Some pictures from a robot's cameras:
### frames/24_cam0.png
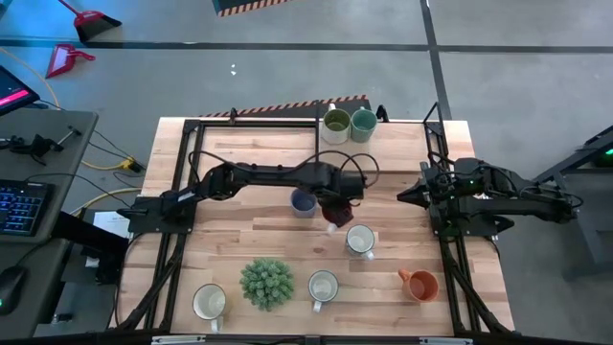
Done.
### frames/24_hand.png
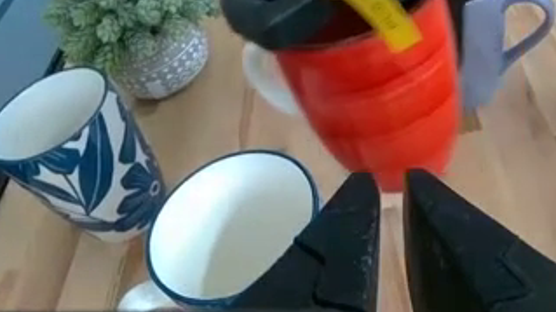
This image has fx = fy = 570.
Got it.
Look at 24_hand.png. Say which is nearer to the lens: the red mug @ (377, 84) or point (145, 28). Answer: red mug @ (377, 84)
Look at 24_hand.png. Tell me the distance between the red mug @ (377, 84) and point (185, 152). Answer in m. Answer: 0.257
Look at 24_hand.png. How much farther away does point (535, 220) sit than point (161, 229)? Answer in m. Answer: 0.045
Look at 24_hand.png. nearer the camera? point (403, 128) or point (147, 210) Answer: point (403, 128)
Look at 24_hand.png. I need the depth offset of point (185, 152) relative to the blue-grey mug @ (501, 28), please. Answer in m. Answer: 0.121
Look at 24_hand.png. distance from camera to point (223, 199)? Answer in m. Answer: 0.300
